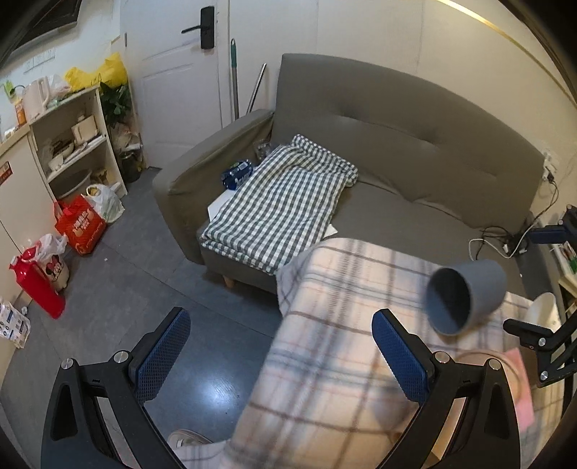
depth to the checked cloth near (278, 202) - 59 cm
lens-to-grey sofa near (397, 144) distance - 63 cm
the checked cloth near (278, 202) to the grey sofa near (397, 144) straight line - 47 cm
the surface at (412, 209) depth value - 67 cm
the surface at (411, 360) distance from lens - 7 cm
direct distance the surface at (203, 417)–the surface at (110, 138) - 172 cm
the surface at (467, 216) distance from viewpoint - 63 cm
